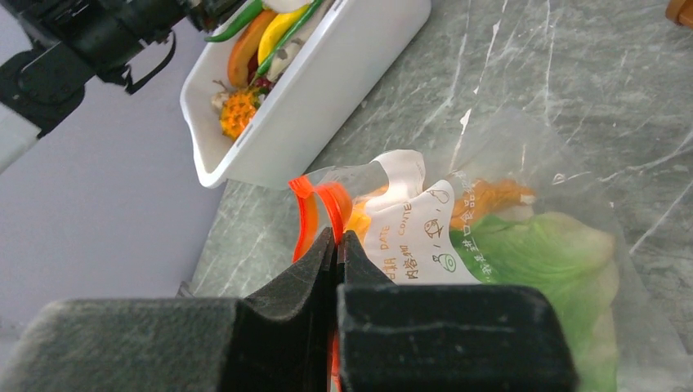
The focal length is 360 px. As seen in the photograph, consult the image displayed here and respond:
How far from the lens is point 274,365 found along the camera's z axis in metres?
0.048

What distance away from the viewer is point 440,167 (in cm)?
42.4

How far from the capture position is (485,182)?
1.195ft

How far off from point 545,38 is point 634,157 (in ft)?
0.541

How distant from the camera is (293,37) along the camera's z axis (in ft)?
1.765

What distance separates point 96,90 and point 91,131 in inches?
2.74

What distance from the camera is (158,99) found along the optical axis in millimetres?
663

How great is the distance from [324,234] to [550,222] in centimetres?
23.3

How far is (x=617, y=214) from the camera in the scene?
300 mm

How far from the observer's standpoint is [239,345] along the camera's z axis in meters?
0.035

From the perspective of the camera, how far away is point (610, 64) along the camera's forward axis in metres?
0.336

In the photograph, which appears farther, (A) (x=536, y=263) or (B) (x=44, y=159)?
(B) (x=44, y=159)

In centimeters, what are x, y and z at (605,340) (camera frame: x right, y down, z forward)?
(19.1, 11.1, 26.5)

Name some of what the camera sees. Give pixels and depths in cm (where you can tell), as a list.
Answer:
- lettuce (539, 253): 28.0 cm
- orange-red zipper (306, 216)

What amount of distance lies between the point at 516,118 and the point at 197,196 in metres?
0.634

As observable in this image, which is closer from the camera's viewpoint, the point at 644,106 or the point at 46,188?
the point at 644,106

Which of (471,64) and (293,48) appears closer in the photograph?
(471,64)

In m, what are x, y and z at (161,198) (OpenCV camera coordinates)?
(-0.381, 0.007, 0.701)
